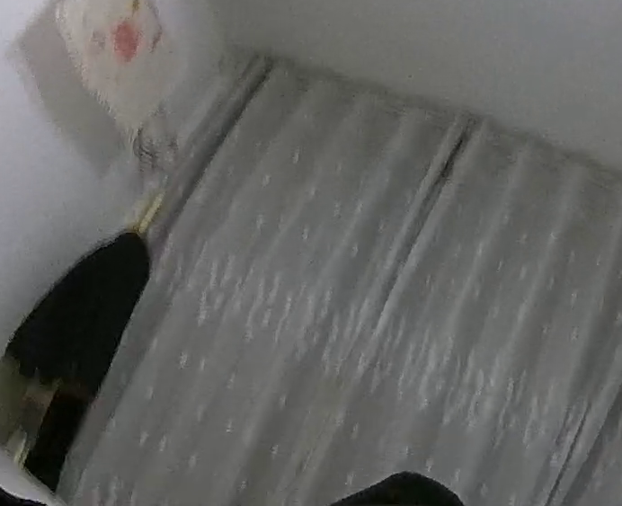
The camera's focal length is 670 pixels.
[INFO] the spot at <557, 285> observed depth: 2.80 m
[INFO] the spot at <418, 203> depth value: 3.06 m
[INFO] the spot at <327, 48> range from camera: 3.25 m
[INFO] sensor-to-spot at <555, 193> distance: 2.99 m
